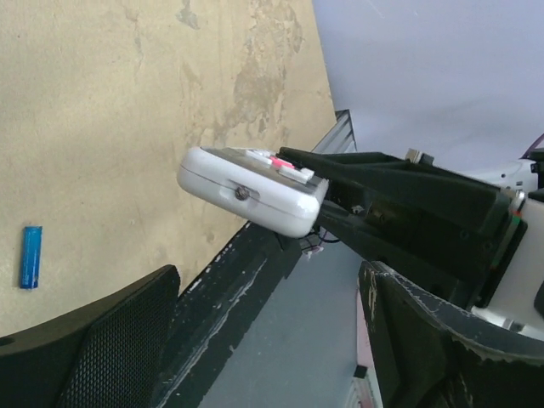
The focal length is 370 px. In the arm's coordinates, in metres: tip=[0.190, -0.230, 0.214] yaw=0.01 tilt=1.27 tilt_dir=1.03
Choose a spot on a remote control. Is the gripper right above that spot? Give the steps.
Remote control: at (271, 191)
Where the gripper would land: (28, 257)
Gap right in the image: about -0.023 m, ignoring height (the point only appears right of the landing spot because of the viewpoint)
Gap up in the image: about 0.026 m
Image right, in the arm's axes = (cos(yaw), sin(yaw)) = (cos(0.01), sin(0.01)) = (1.000, 0.010)
Image up, in the arm's axes = (-sin(yaw), cos(yaw)) = (-0.010, 1.000)
Move = gap right * image right + gap up * image up = -0.023 * (1.000, 0.010) + 0.026 * (-0.010, 1.000) = (-0.023, 0.026) m
New position = tip + move = (0.190, -0.230) + (-0.023, 0.026) = (0.167, -0.204) m
Distance to move = sqrt((-0.023)^2 + 0.026^2) = 0.035 m
Lined up (within 0.02 m)? 0.035 >= 0.02, so no
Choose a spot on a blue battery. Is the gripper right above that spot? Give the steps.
Blue battery: at (34, 231)
Where the gripper would land: (28, 257)
Gap right in the image: about 0.002 m
Gap up in the image: about 0.017 m
Image right, in the arm's axes = (cos(yaw), sin(yaw)) = (cos(0.01), sin(0.01)) = (1.000, 0.010)
Image up, in the arm's axes = (-sin(yaw), cos(yaw)) = (-0.010, 1.000)
Move = gap right * image right + gap up * image up = 0.002 * (1.000, 0.010) + 0.017 * (-0.010, 1.000) = (0.002, 0.017) m
New position = tip + move = (0.190, -0.230) + (0.002, 0.017) = (0.192, -0.213) m
Distance to move = sqrt(0.002^2 + 0.017^2) = 0.017 m
Lined up (within 0.02 m)? 0.017 < 0.02, so yes
